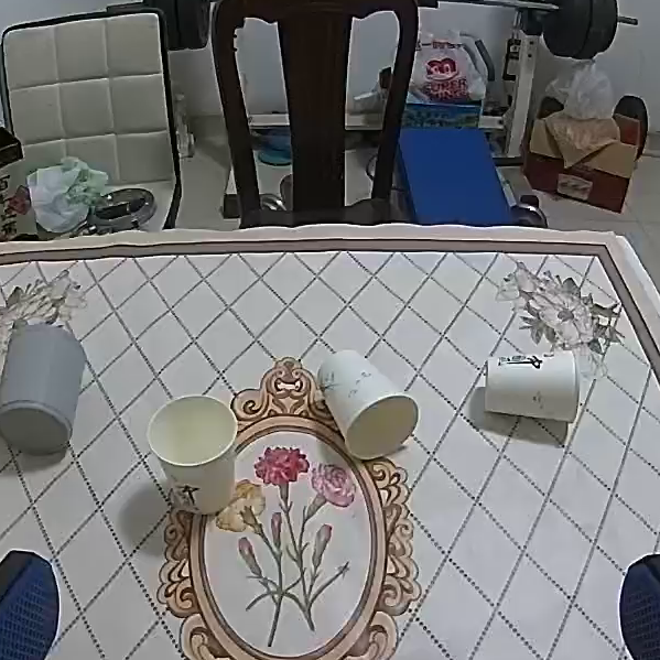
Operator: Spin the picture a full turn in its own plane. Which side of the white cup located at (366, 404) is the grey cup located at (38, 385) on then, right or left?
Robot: left
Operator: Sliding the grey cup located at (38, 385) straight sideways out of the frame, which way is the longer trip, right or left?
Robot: right
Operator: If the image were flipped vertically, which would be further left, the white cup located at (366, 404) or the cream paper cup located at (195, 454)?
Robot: the cream paper cup
